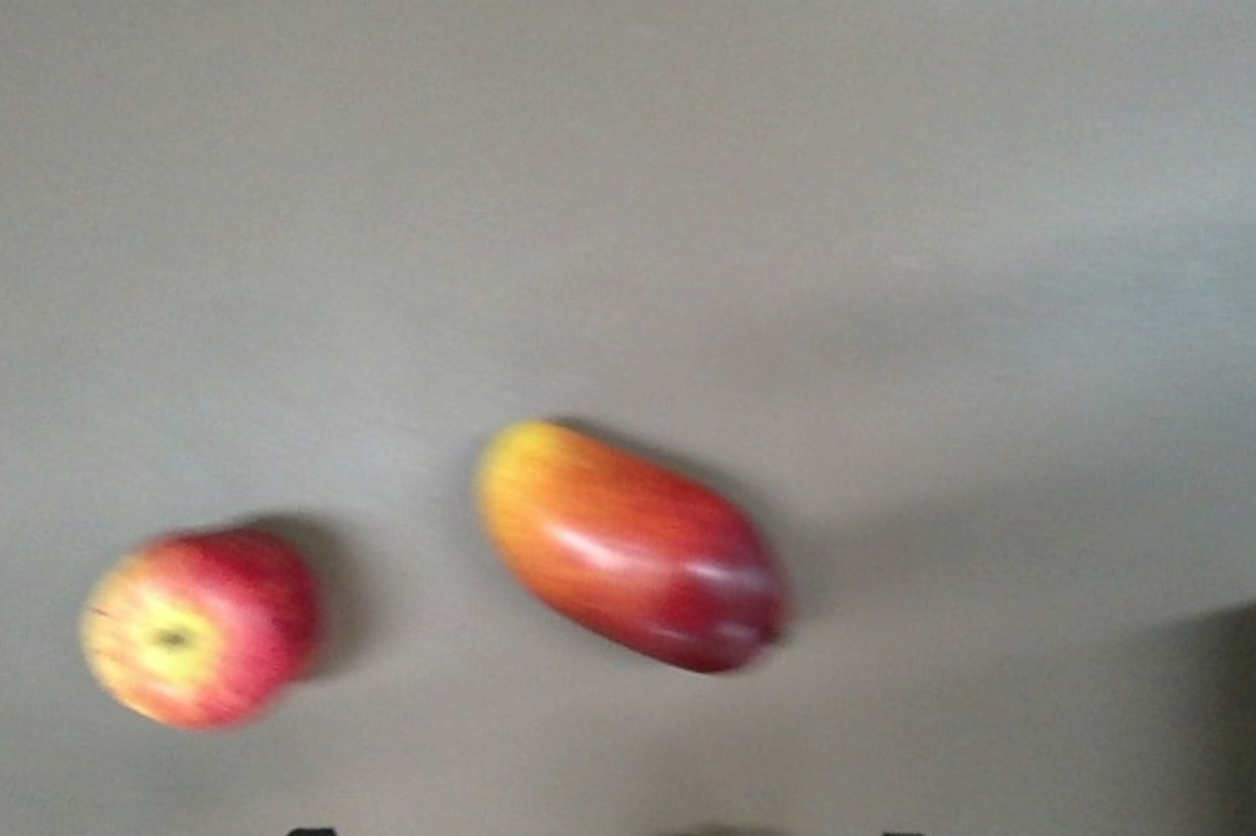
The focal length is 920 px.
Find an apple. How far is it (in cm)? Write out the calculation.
Position in the image: (204, 619)
Edges: (192, 531), (212, 728)
Apparent size = sqrt((212 - 192)**2 + (728 - 531)**2) = 198 px
Real size ~ 6.8 cm
Depth = focal length * real size / apparent size = 920 * 6.8 / 198 = 31.6 cm
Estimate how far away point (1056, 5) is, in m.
0.333
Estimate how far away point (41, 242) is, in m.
0.344
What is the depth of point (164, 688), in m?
0.306
